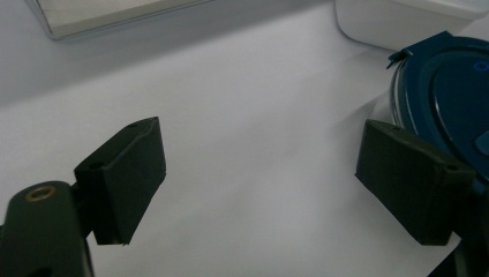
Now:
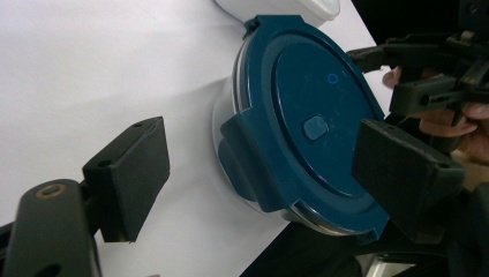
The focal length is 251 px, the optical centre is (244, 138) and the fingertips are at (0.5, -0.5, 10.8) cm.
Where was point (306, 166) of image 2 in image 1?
[481, 179]
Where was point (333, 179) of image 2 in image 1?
out of view
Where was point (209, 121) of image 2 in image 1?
[361, 143]
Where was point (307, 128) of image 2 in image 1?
[480, 145]
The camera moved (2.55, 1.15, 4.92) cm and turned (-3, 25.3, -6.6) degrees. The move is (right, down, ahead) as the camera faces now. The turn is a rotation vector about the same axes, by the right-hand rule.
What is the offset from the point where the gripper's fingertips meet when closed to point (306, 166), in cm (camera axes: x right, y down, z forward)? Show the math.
In image 1: (481, 179)
Lens distortion: small, but there's too little parallax to triangulate reliably
Estimated depth ≈ 13.3 cm
Right of the camera = (x - centre x) · depth / focal length = (306 - 244) · 13.3 / 251 = 3.3 cm
Down from the camera = (y - centre y) · depth / focal length = (166 - 138) · 13.3 / 251 = 1.5 cm
From the fingertips = (right, down, depth) - fingertips = (3.3, 1.5, 13.3) - (0.5, -0.5, 10.8) = (2.8, 2.0, 2.5) cm
Between the fingers? no
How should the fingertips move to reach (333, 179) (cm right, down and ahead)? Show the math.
In image 1: out of view, so can't triangulate
Estimated depth ≈ 14.0 cm
Right of the camera = (x - centre x) · depth / focal length = (333 - 244) · 14.0 / 251 = 5.0 cm
Down from the camera = (y - centre y) · depth / focal length = (179 - 138) · 14.0 / 251 = 2.3 cm
From the fingertips = (right, down, depth) - fingertips = (5.0, 2.3, 14.0) - (0.5, -0.5, 10.8) = (4.5, 2.8, 3.2) cm
Between the fingers? no
